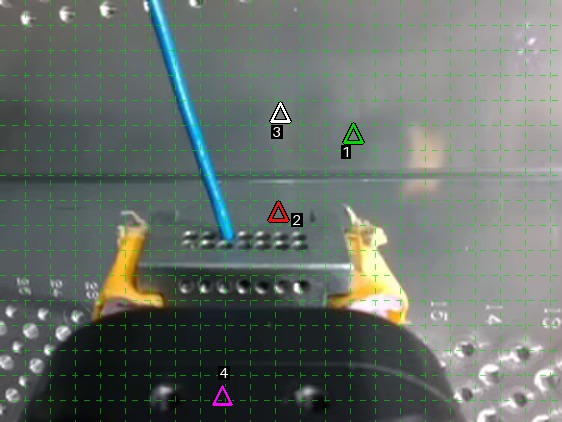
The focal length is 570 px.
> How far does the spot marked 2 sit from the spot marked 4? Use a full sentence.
The estimated distance from the spot marked 2 to the spot marked 4 is 0.17 meters.
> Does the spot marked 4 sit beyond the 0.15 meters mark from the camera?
no
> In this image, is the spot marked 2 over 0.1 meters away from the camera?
yes
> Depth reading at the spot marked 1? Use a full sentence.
The distance between the lens and the spot marked 1 is 0.22 meters.
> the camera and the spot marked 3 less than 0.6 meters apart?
yes
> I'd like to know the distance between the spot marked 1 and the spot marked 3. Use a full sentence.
Taking depth into account, the spot marked 1 and the spot marked 3 are 0.03 meters apart.
